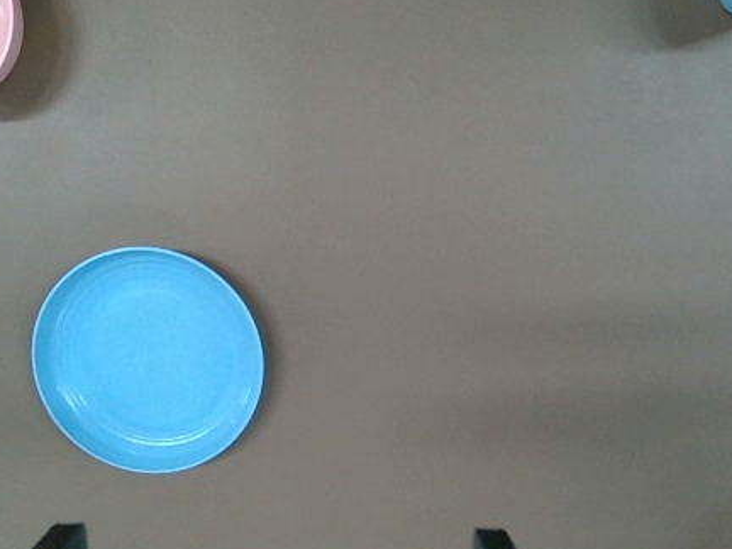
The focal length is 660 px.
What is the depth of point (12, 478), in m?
0.603
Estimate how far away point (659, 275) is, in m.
0.548
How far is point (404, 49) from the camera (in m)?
0.524
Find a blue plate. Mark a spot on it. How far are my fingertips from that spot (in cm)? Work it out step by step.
Where the fingertips would meet: at (286, 544), depth ≈ 16.4 cm
Blue plate: at (146, 344), depth ≈ 57.4 cm
Ahead = object depth - fingertip depth = 57.4 - 16.4 = 41.0 cm
Right of the fingertips ≈ -14.9 cm
Down from the fingertips ≈ -2.6 cm
Straight-line distance = √(ahead² + right² + down²) = √(41.0² + (-14.9)² + (-2.6)²) = 43.7 cm
